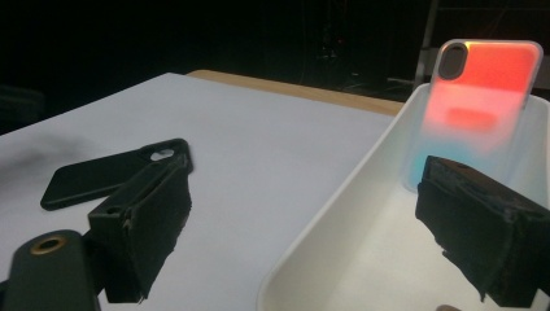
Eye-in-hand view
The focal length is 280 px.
I'd like the distance from the camera to pixel column 199, row 40.
A: 748 mm
B: 1533 mm
B: 1533 mm
How far away does pixel column 153, row 217 sit from the point where this was shot?
A: 73 mm
B: 50 mm
C: 34 mm
D: 23 mm
A: 73 mm
What depth does the camera see pixel column 213, row 148 at?
A: 742 mm
B: 385 mm
C: 199 mm
B: 385 mm
How much is the distance from pixel column 252, row 274 to pixel column 199, row 40?
A: 1544 mm
B: 2387 mm
A: 1544 mm
Seen from the camera, which is farther off, pixel column 118, row 253 or pixel column 346, row 264?
A: pixel column 346, row 264
B: pixel column 118, row 253
A: pixel column 346, row 264
What's the z-distance of pixel column 252, row 274 from the camera?
A: 26 mm
B: 224 mm
C: 54 mm
D: 110 mm
B: 224 mm
How far is pixel column 383, row 148 from me, looking through this camera?
A: 207 mm
B: 290 mm
C: 407 mm
D: 571 mm
A: 207 mm
